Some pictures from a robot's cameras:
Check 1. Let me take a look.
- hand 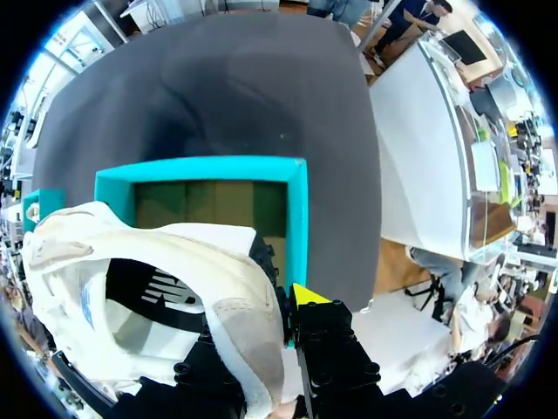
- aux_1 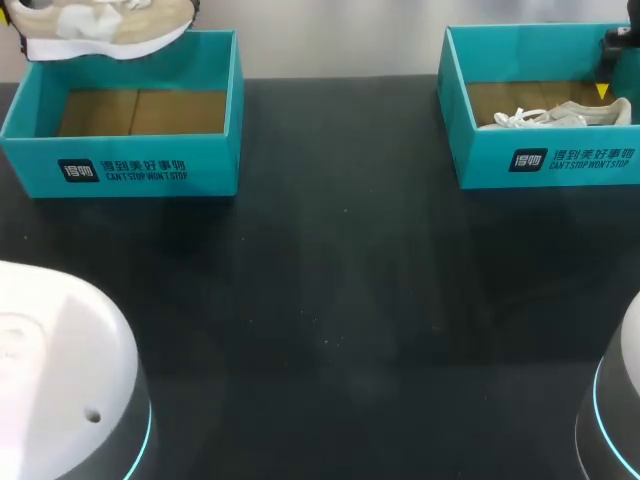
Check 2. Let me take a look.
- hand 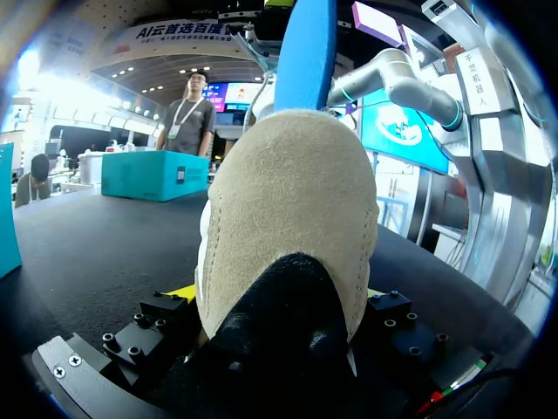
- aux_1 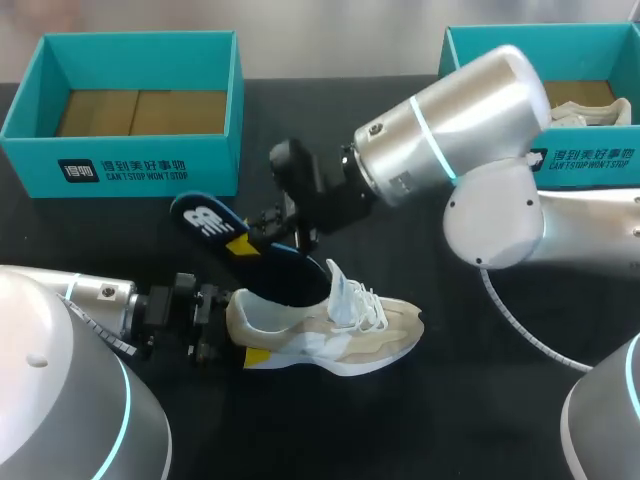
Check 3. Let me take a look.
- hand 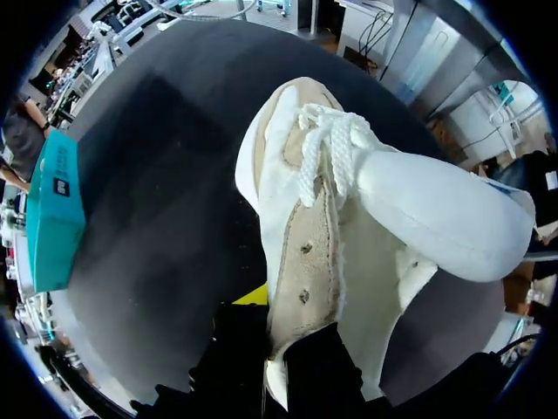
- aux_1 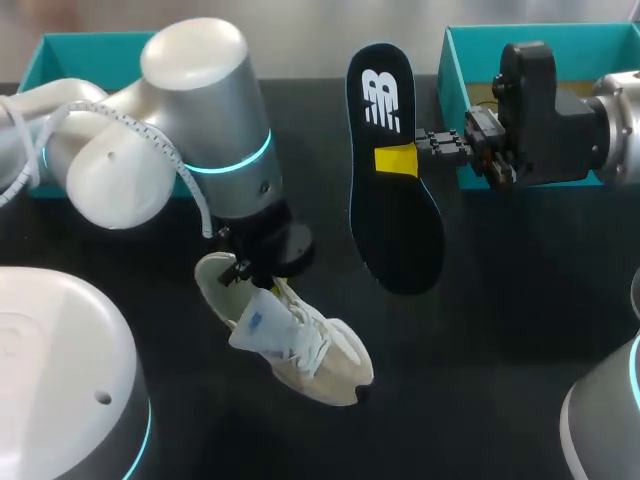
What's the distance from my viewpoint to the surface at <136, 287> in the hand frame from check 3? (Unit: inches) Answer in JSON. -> {"result_in": 8.6}
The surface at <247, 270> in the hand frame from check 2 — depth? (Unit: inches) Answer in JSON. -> {"result_in": 2.6}
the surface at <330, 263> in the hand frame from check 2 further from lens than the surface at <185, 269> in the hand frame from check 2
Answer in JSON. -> {"result": false}
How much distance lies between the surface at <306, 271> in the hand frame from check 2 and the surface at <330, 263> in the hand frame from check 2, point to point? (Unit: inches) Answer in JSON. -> {"result_in": 0.5}
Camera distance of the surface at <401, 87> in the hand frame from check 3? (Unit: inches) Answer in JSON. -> {"result_in": 15.8}
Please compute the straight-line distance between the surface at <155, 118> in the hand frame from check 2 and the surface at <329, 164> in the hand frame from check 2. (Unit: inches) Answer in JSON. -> {"result_in": 319.1}
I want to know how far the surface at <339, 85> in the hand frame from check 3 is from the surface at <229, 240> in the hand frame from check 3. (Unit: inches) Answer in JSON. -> {"result_in": 12.0}
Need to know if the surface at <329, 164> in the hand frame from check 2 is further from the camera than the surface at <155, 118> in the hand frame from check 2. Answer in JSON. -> {"result": false}
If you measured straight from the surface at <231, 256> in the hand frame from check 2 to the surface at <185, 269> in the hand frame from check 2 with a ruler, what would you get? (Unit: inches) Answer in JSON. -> {"result_in": 5.2}
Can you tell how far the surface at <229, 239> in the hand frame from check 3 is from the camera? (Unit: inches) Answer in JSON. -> {"result_in": 8.8}
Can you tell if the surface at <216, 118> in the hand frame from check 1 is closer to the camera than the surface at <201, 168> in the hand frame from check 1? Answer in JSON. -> {"result": false}
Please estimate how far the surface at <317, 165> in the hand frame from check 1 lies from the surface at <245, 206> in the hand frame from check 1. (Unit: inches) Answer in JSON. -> {"result_in": 7.0}
